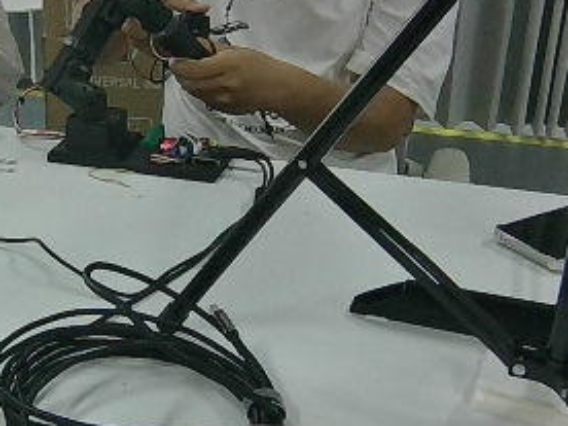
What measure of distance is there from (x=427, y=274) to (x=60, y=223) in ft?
1.326

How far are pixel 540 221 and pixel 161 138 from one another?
428mm

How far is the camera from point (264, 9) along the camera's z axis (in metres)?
1.413

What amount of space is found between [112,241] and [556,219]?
426 mm

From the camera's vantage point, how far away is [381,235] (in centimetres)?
66.4

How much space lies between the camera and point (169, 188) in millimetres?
1012

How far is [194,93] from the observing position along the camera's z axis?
1.336 m

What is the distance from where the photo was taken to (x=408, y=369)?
0.730m

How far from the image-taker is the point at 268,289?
2.725ft

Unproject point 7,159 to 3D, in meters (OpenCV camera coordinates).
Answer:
(-0.313, -0.061, 1.062)

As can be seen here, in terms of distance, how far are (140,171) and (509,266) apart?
0.403 meters

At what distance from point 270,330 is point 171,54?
59.4cm

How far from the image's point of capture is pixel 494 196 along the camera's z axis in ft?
3.386

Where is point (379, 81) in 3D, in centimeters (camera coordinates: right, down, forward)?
(6.0, -8.3, 62.1)

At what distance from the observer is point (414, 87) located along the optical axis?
1.433 metres

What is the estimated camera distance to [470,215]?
0.987 metres

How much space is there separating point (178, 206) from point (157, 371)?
296 mm

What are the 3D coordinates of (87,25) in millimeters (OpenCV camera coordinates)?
(-242, -231, 1166)
